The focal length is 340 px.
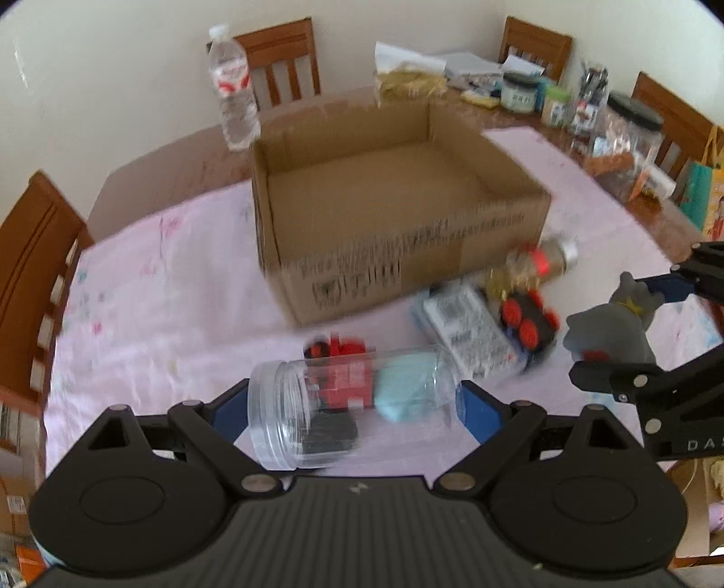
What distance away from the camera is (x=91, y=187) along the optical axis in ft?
3.377

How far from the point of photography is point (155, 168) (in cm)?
51.3

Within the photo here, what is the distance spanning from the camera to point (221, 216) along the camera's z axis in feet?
1.249

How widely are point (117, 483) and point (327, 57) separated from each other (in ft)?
4.646

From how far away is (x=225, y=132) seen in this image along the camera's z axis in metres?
0.480

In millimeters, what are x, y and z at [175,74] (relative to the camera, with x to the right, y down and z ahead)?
(-663, -833, 879)

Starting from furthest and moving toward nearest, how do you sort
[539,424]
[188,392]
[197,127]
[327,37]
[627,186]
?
[197,127], [327,37], [627,186], [188,392], [539,424]

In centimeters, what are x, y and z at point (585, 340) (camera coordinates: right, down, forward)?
(12.0, 1.9, 14.8)

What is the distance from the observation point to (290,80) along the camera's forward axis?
1.033 m

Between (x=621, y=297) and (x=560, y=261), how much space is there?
11.3cm

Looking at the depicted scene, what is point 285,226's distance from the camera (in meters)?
0.341

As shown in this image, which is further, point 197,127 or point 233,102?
point 197,127

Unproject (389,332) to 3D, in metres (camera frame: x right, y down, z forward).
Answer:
(0.025, 0.023, 0.273)

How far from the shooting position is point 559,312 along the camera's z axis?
0.271 meters

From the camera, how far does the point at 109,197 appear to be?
0.481 m

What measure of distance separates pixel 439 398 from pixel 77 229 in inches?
25.43

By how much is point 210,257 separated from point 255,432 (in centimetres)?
27.1

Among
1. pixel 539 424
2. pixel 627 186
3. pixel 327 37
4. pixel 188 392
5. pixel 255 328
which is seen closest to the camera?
pixel 539 424

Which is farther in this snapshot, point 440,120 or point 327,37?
point 327,37

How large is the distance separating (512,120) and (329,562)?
0.666m

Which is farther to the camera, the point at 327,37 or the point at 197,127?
the point at 197,127

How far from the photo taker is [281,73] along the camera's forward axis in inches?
39.73

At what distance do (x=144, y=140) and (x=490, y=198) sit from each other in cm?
130.3
